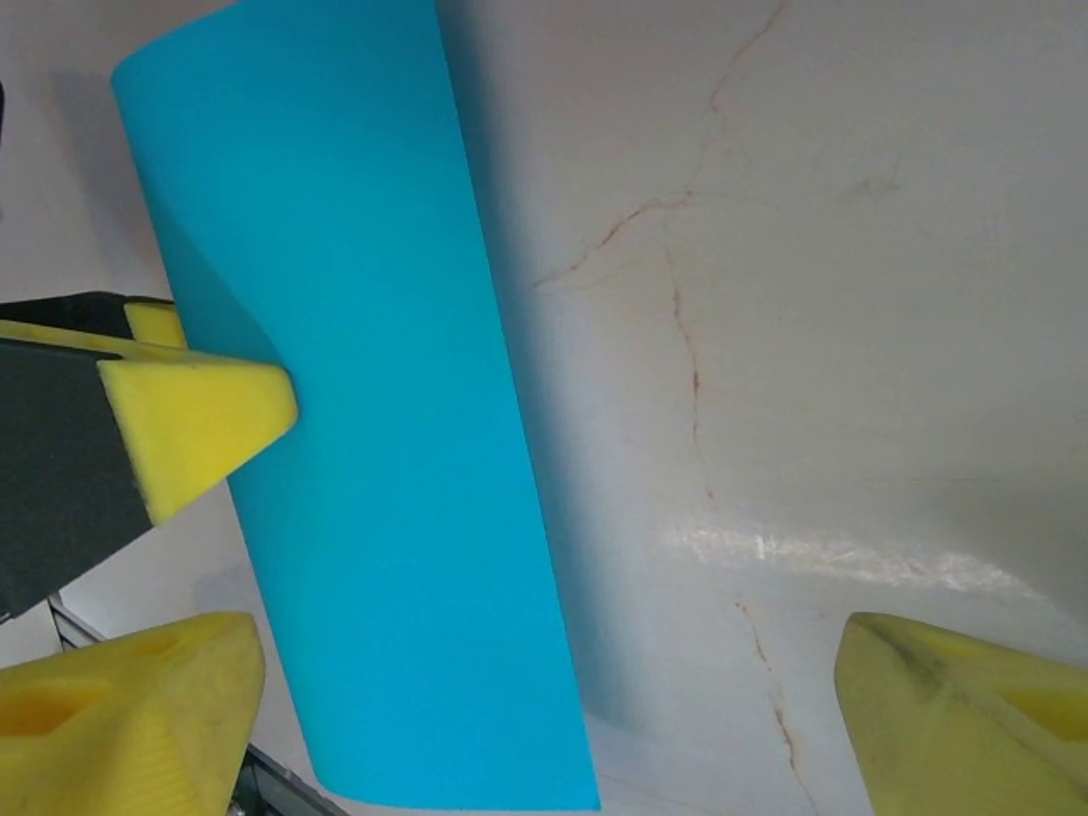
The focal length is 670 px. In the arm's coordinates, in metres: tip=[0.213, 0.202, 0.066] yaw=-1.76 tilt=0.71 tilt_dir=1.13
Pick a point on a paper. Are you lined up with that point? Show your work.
Paper: pixel (374, 476)
Where the gripper would land, going straight down: (724, 513)
Gap right in the picture ~ -0.075 m
Gap up in the picture ~ -0.003 m
Picture right, in the arm's axes = (cos(yaw), sin(yaw)) = (cos(-1.76), sin(-1.76)) = (-0.188, -0.982)
Picture up, in the arm's axes = (-sin(yaw), cos(yaw)) = (0.982, -0.188)
Move = gap right * picture right + gap up * picture up = -0.075 * (-0.188, -0.982) + (-0.003) * (0.982, -0.188) = (0.011, 0.074) m
New position = tip + move = (0.213, 0.202) + (0.011, 0.074) = (0.224, 0.276) m
Distance to move = sqrt(0.011**2 + 0.074**2) = 0.075 m
Lined up (within 0.02 m)? 0.075 >= 0.02, so no
